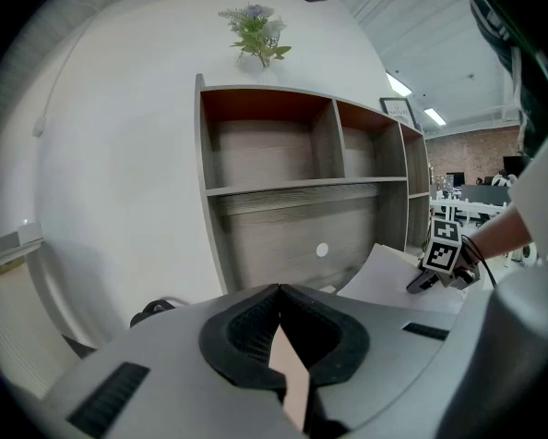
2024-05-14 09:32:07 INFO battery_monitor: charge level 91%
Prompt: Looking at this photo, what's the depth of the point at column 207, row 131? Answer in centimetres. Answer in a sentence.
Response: The distance between the camera and the point at column 207, row 131 comes out to 28.0 centimeters.

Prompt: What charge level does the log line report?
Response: The log line reports a charge level of 91%.

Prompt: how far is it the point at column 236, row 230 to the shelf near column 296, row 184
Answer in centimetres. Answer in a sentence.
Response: The point at column 236, row 230 and the shelf near column 296, row 184 sit about 21.2 centimeters from each other.

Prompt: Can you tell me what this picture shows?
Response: It shows a mostly empty wooden shelf unit with a plant on top, seen from a gripper's camera, with an office space and part of a person's arm on the right.

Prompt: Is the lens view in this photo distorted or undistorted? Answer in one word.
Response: Distorted

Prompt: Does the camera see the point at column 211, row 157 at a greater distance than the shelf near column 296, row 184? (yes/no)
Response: yes

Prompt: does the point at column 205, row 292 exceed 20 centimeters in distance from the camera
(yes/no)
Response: yes

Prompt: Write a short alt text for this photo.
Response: A wide-angle view past a dark gripper shows a grey wooden shelf unit against a white wall in an office.

